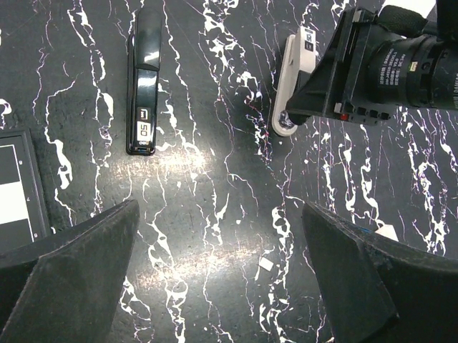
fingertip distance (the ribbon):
Ribbon not found.
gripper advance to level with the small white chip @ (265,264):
0.064 metres.
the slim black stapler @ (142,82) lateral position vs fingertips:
0.083 metres to the left.
